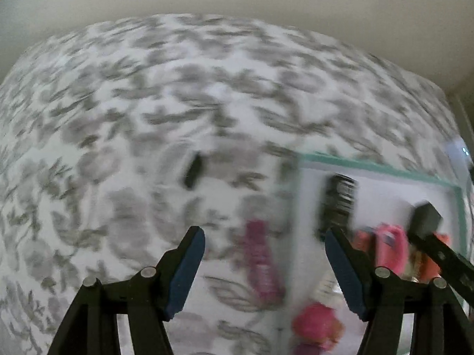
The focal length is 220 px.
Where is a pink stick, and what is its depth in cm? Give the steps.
Pixel: (263, 260)
Edge pixels: (246, 266), (273, 260)
Apparent size = √((273 - 246)² + (266 - 260)²) = 28 px
Real size ≈ 2.6 cm
Distance from the camera = focal length × real size / apparent size = 220 × 2.6 / 28 = 20.4 cm
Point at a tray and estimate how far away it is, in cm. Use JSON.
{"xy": [376, 171], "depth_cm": 22.6}
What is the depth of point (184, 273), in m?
0.079
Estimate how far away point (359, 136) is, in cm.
26.6
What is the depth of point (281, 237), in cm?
20.7
